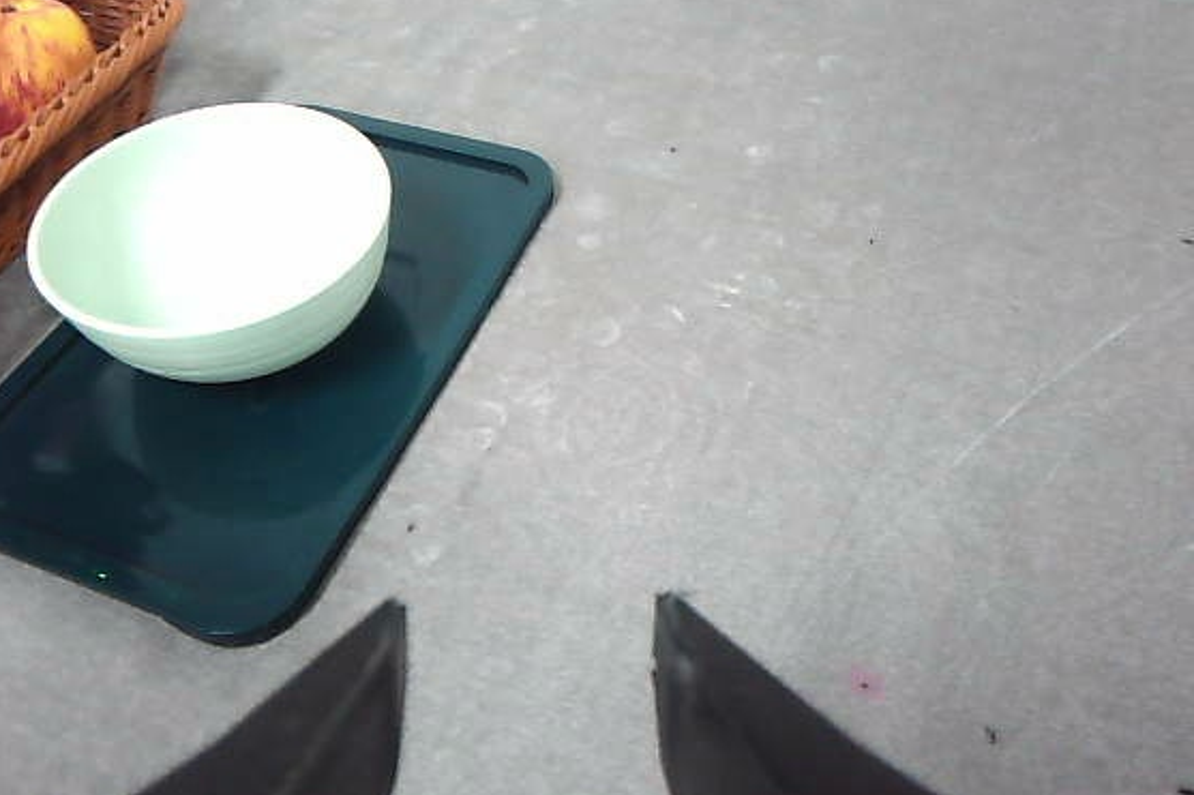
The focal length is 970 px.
Question: If the image were rotated a full 360 degrees, which side would the tray at 204,504 be on, right or left? Format: JSON
Answer: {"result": "left"}

Question: Which half of the picture (right or left) would you mask so that the bowl at 215,243 stays visible? Format: JSON
Answer: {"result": "right"}

